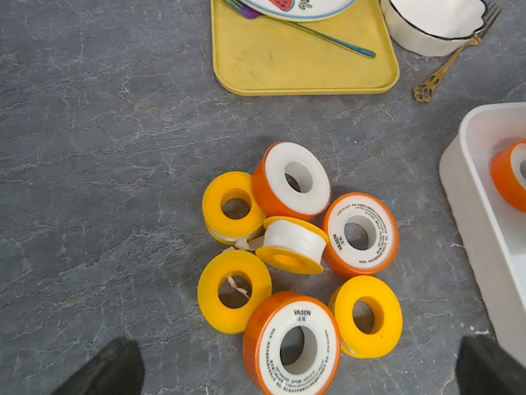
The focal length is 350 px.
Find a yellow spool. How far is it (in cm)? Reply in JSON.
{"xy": [365, 289], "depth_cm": 29.3}
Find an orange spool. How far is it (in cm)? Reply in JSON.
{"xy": [292, 385], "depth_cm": 24.9}
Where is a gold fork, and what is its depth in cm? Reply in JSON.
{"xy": [424, 91], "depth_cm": 43.0}
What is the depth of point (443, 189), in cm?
37.5
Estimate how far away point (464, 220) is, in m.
0.34
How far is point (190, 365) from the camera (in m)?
0.27
